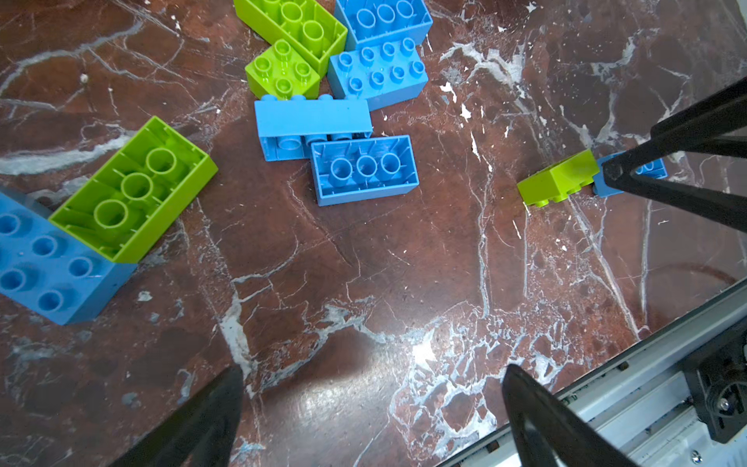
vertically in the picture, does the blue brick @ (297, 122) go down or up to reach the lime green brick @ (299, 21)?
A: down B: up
B
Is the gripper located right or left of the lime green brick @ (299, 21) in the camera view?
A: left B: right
B
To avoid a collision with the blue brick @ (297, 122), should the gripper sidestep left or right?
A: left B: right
B
